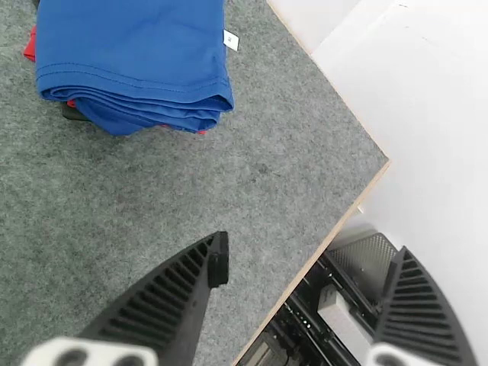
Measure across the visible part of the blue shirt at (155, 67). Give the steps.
True size: about 14.0 cm
Opposite edges: (36, 67), (226, 67)
Apparent size = 226 - 36 = 190 px
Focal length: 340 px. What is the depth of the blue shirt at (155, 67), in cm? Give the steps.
Distance = focal length * true size / apparent size = 340 * 14.0 / 190 = 25.1 cm
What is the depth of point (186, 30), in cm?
29.4
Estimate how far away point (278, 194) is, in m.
0.365
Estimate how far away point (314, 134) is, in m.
0.430
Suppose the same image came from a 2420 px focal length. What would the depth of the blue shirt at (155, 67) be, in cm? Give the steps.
Distance = focal length * true size / apparent size = 2420 * 14.0 / 190 = 178.3 cm
